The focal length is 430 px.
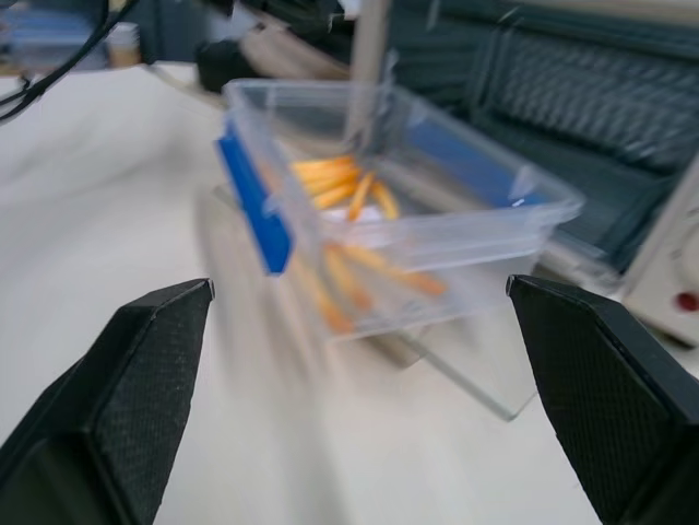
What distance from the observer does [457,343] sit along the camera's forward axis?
0.259 metres

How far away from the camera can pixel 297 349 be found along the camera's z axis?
9.85 inches

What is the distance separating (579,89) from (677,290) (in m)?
0.255

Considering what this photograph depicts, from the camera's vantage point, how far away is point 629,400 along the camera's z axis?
0.062 meters

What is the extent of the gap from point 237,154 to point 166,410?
0.218m

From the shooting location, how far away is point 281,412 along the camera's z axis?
0.215 meters

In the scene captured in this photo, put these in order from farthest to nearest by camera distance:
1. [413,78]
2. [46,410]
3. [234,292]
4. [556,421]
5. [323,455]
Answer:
[413,78], [234,292], [323,455], [556,421], [46,410]

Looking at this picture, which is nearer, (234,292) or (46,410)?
(46,410)

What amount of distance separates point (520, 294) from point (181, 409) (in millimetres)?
75

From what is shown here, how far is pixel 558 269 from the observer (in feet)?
0.949

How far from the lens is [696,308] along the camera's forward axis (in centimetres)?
24.9

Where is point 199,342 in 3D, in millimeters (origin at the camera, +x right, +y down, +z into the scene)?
(-31, 18, 93)

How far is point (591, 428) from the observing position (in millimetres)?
70

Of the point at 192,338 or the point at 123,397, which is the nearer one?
the point at 123,397

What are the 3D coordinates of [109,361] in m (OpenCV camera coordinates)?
(-0.034, 0.015, 0.062)

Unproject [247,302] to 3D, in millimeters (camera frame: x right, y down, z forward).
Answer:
(-62, 27, 279)

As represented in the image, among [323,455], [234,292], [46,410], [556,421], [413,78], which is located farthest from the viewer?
[413,78]

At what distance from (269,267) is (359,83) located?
20.9 centimetres

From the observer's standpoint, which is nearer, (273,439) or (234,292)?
(273,439)

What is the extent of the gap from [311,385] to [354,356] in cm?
3.2

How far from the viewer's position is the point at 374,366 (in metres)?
0.243

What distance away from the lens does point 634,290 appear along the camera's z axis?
0.885ft

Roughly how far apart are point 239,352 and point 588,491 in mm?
201
